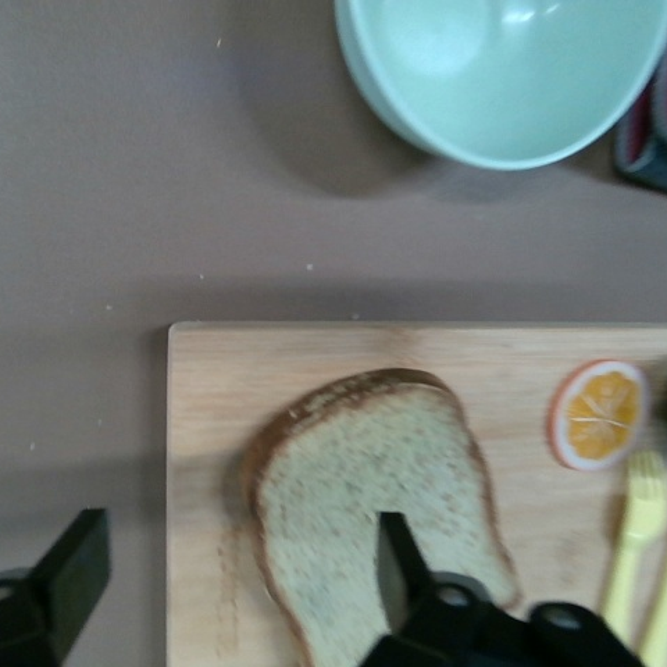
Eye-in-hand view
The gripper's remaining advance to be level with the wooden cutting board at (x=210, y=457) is 6.4 centimeters.
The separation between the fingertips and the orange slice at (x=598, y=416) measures 19.9 centimeters.
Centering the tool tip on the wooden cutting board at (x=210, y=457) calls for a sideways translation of 1.9 centimeters to the left.
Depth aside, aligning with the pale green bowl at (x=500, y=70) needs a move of 10.1 centimeters to the right and 16.1 centimeters up.
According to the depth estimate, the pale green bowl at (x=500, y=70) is 21.9 centimeters from the camera.
